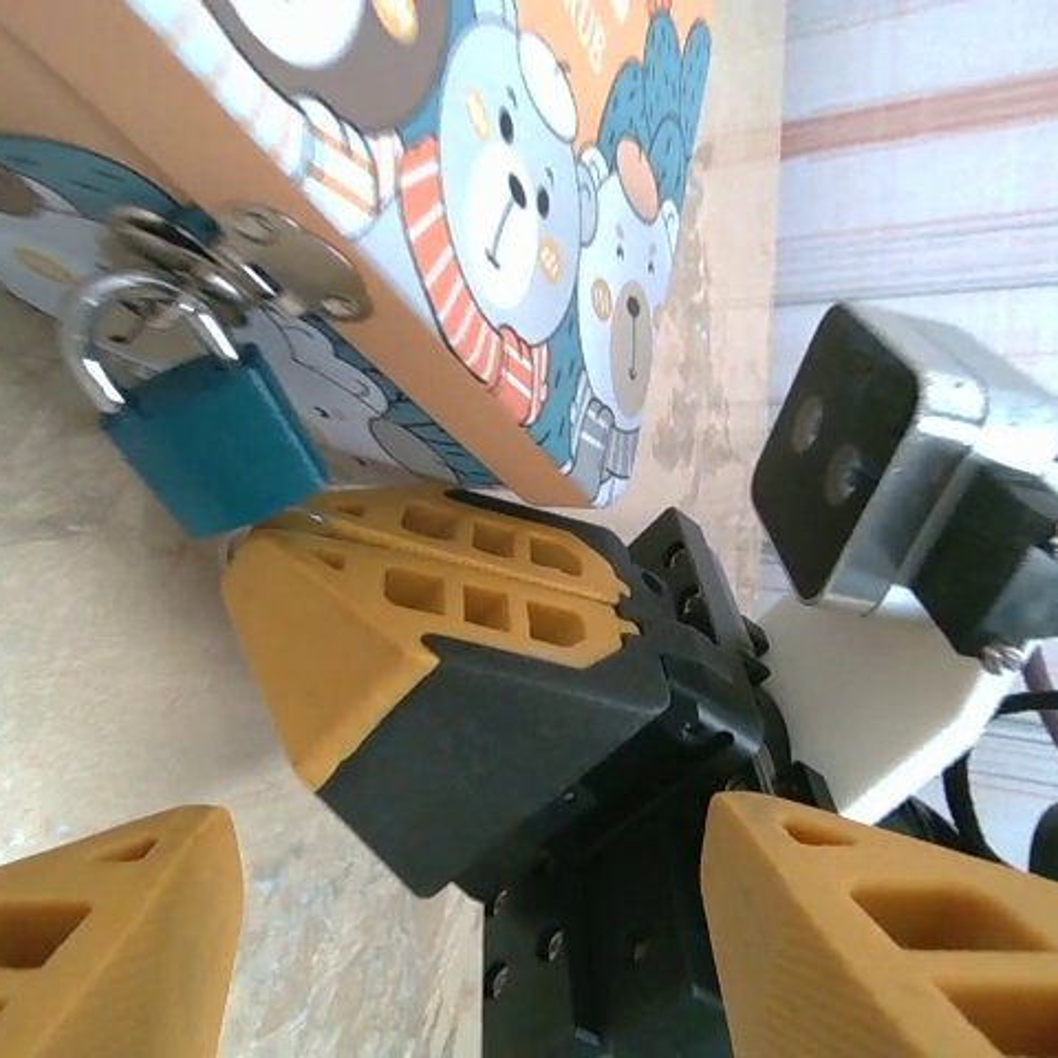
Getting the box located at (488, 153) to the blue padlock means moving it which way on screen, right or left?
Left.
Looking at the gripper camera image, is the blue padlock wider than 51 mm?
No.
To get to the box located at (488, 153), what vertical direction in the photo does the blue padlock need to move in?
Up.
